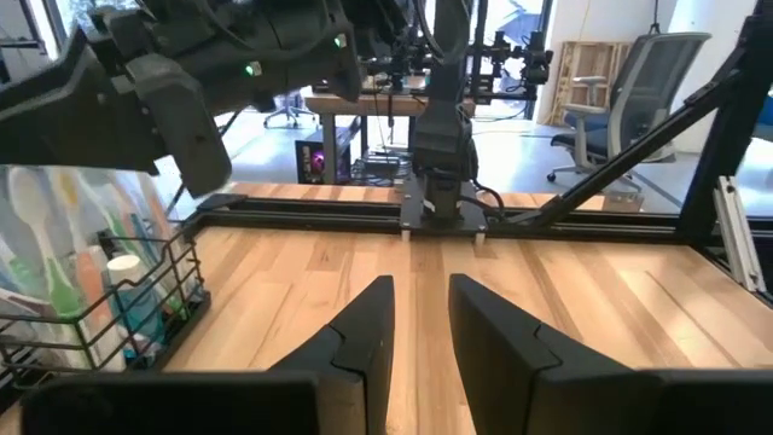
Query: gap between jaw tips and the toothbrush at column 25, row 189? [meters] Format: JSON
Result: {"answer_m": 0.265}
